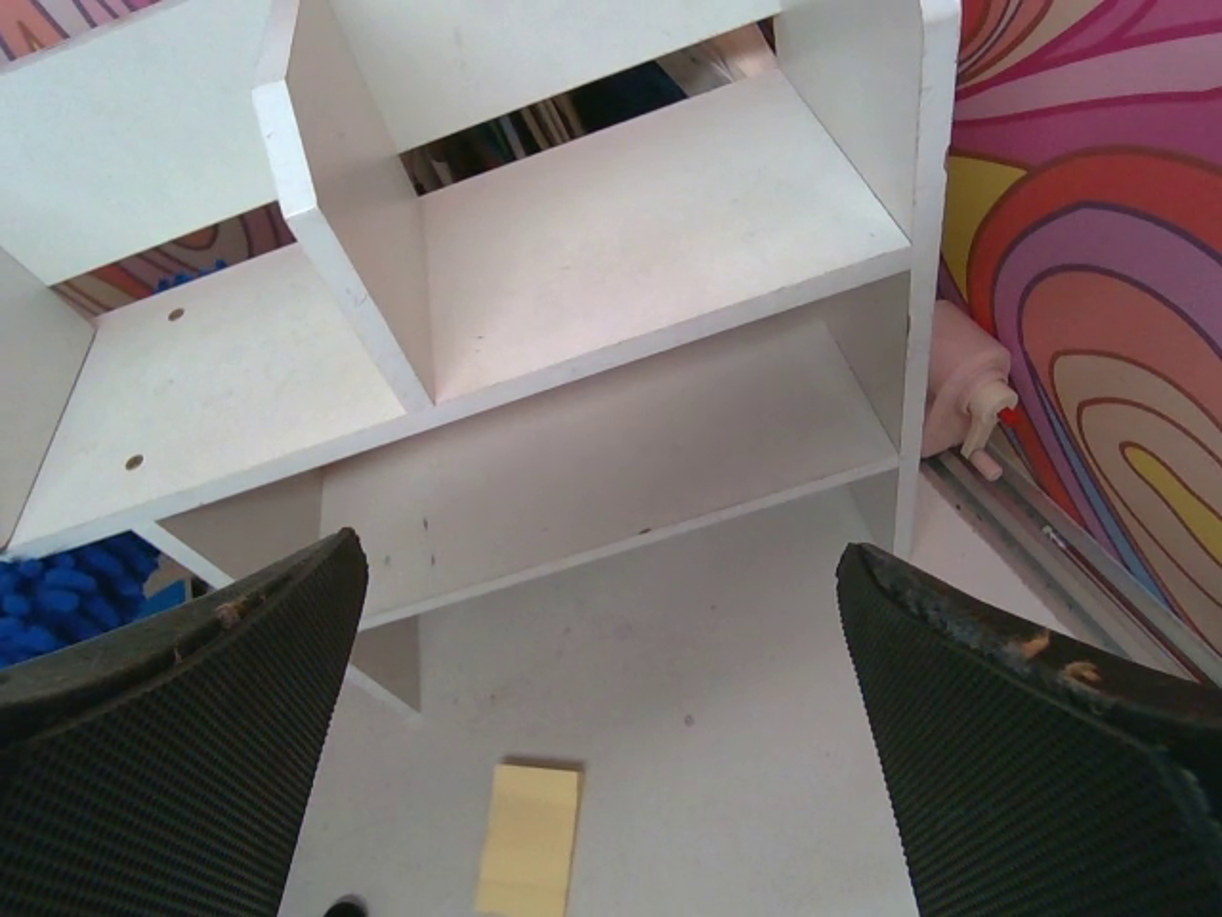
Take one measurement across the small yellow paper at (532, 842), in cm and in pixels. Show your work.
Actual size ≈ 4.8 cm
Opposite edges: (488, 837), (571, 847)
Size in pixels = √((571 - 488)² + (847 - 837)²) = 84 px
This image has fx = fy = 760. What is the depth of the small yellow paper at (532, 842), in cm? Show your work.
Distance from the camera = focal length · actual size / size in pixels = 760 · 4.8 / 84 = 43.4 cm
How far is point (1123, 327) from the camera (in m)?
0.364
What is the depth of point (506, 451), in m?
0.430
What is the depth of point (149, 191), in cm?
33.6
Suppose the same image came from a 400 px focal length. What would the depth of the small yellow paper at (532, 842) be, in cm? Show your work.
Distance from the camera = focal length · actual size / size in pixels = 400 · 4.8 / 84 = 22.9 cm
